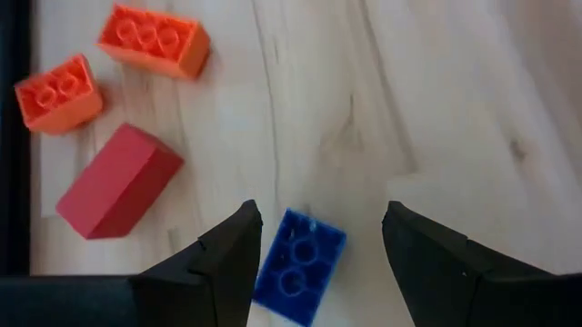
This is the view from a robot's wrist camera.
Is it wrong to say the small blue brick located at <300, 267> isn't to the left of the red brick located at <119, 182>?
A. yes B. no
B

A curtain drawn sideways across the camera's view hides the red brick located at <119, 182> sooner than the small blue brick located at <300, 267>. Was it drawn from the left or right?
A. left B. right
A

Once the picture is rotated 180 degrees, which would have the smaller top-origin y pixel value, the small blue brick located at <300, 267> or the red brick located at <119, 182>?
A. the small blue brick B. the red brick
A

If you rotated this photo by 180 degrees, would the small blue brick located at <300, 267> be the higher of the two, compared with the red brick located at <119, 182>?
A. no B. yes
B

